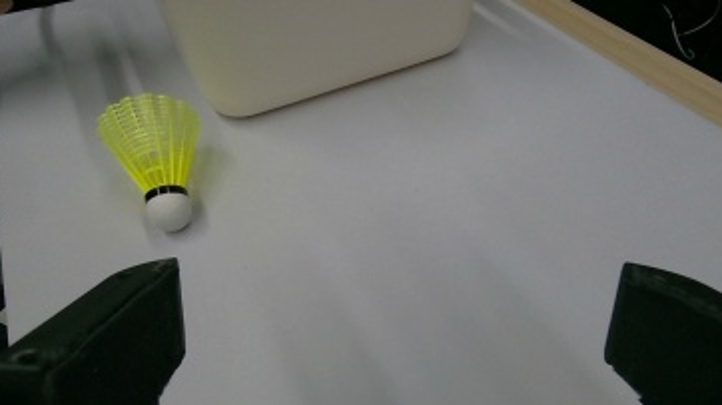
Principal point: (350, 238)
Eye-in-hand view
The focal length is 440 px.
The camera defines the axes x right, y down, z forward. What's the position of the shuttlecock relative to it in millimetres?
(-120, -55, 271)
